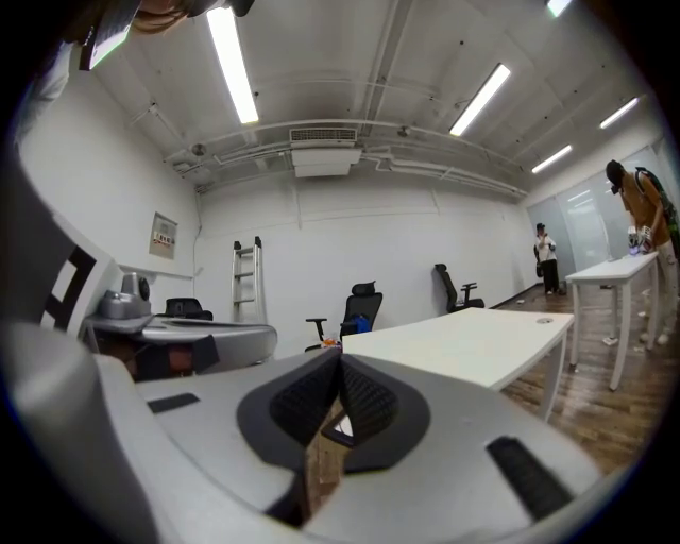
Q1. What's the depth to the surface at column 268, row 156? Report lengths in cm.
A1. 206.5 centimetres

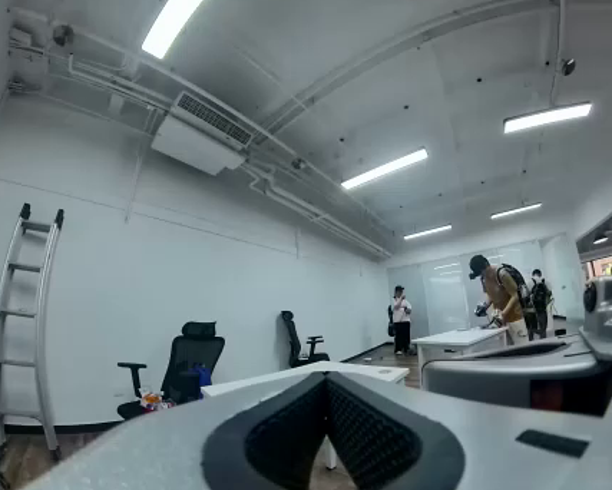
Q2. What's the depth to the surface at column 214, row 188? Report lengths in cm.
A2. 289.7 centimetres

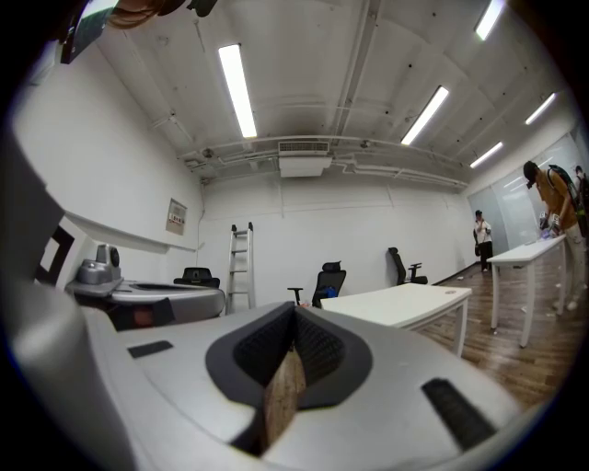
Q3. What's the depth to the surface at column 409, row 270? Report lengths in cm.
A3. 248.0 centimetres

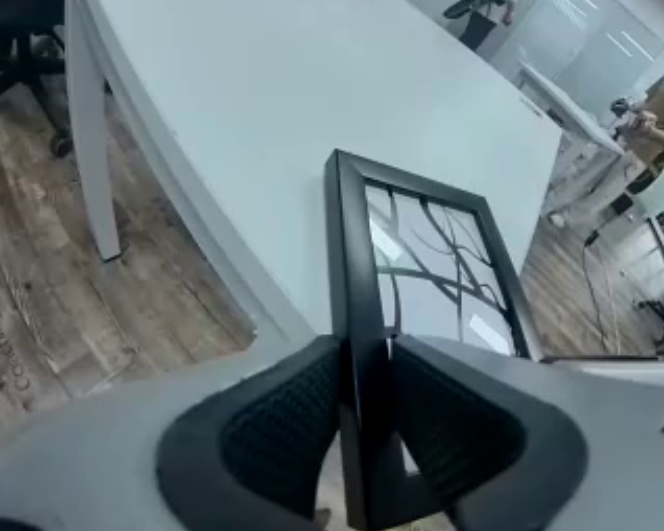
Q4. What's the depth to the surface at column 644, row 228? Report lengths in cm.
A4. 352.6 centimetres

